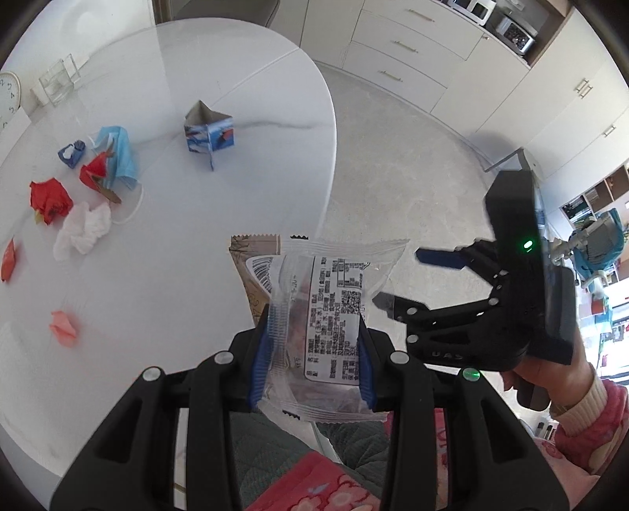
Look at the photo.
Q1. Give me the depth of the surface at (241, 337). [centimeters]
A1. roughly 8.9 cm

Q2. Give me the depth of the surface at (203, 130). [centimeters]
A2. roughly 22.1 cm

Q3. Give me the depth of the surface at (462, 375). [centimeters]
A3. roughly 6.1 cm

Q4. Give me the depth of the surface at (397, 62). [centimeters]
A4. roughly 127.2 cm

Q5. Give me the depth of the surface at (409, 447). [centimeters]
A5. roughly 3.9 cm

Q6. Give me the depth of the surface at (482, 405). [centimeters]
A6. roughly 4.8 cm

